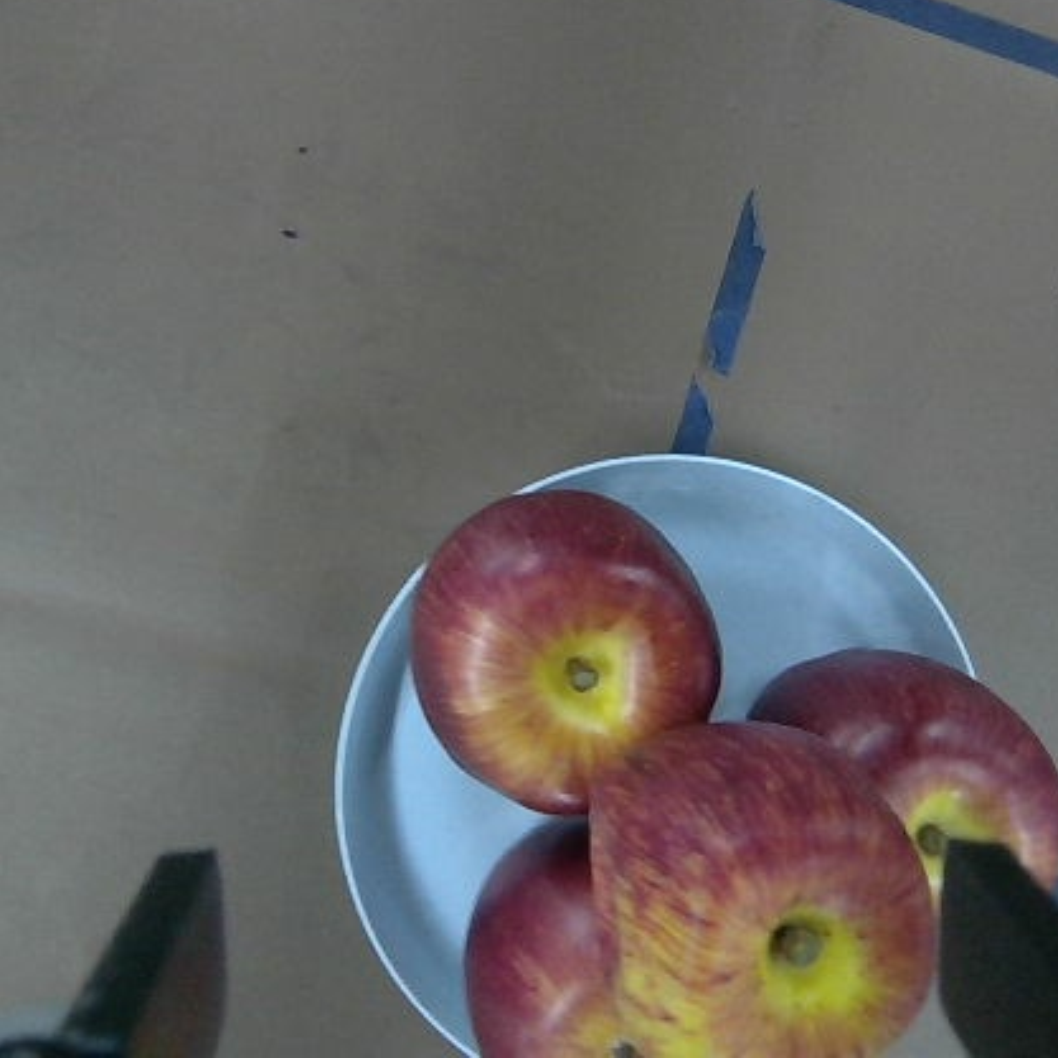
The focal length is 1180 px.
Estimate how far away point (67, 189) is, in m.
0.327
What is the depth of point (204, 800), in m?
0.334
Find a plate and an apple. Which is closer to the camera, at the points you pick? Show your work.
Plate: pixel (800, 577), depth ≈ 33.5 cm
Apple: pixel (564, 640), depth ≈ 26.8 cm
Compare the depths: 26.8 < 33.5
Answer: apple
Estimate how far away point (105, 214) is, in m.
0.328
